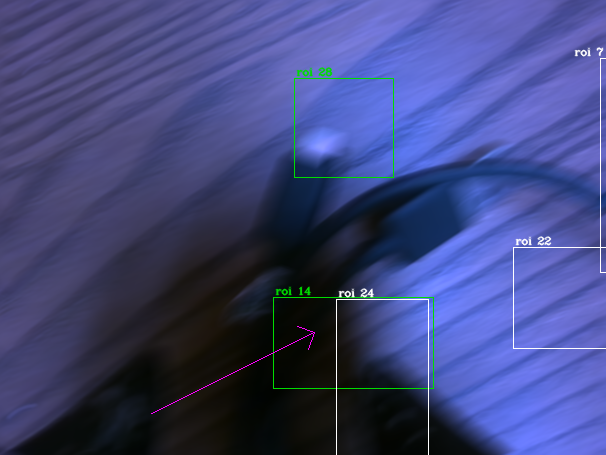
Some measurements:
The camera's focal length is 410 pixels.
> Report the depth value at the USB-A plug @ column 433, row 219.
about 3.7 in
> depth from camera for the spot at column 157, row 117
about 4.0 in
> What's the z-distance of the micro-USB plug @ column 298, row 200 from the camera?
about 3.8 in
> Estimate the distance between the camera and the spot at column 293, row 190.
about 3.8 in
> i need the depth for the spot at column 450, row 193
about 3.7 in
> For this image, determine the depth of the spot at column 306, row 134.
about 3.9 in
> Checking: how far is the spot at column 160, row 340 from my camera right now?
about 3.9 in
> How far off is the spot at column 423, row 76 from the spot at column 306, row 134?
about 1.2 in
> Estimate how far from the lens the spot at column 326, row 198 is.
about 3.8 in
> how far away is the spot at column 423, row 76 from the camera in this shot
about 3.9 in
